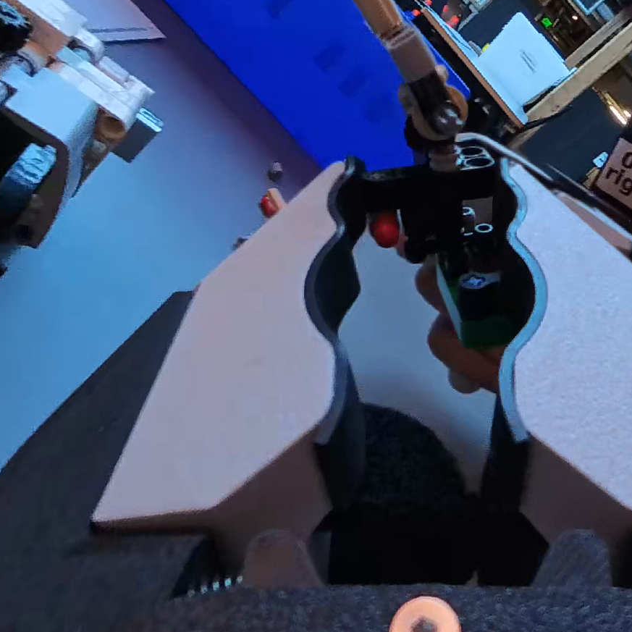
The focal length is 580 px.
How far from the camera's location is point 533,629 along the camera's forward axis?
2.04 inches

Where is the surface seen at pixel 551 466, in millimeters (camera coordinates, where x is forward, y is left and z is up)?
(68, -28, -17)

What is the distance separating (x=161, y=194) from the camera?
0.894ft

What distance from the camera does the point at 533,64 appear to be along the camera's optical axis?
12.097 ft

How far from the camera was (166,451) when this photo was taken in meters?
0.078

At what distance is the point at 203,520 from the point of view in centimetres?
7.0

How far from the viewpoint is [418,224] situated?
0.132m

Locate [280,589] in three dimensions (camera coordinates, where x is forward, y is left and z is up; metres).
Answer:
(0.059, 0.002, -0.024)

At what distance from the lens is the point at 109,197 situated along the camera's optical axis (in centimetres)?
24.8

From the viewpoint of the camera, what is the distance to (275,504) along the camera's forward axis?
7.2 centimetres

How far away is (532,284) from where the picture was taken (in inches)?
3.66
